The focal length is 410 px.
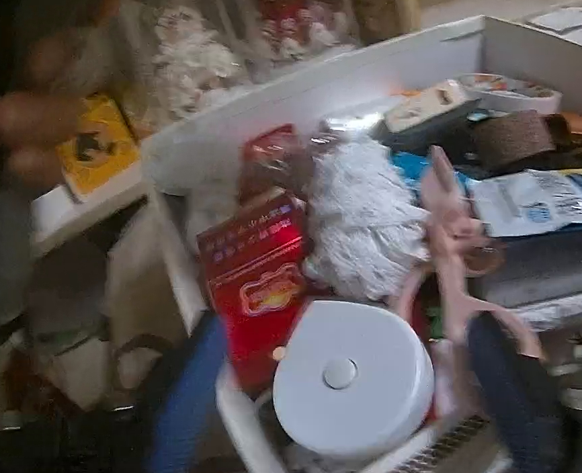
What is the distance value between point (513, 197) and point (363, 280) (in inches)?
3.08

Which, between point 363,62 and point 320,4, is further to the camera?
point 320,4

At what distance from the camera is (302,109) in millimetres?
287

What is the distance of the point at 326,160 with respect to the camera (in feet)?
0.595

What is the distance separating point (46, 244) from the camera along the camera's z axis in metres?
0.435

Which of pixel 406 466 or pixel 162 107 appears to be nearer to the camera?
pixel 406 466

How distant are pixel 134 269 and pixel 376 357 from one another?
0.311 m

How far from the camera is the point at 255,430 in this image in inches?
4.92

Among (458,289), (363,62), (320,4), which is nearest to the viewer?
(458,289)

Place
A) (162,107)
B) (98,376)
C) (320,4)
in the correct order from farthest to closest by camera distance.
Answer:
(98,376)
(320,4)
(162,107)

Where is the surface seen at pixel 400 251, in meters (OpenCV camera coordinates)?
(0.038, 0.005, 0.142)

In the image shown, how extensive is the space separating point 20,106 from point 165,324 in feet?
0.800

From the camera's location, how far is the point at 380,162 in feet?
0.575

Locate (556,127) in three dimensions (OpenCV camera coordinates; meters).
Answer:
(0.148, -0.060, 0.193)

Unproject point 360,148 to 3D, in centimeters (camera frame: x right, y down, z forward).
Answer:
(3.1, -4.0, 18.4)

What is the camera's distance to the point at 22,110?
8.4cm

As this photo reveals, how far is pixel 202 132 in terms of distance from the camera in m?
0.264

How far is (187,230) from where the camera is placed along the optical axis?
9.21 inches

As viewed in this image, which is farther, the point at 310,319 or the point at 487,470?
the point at 310,319

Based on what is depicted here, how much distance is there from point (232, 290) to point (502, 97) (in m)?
0.212

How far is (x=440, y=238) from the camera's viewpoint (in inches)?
5.80

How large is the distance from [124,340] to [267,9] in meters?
0.472

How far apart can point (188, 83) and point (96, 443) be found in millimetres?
465
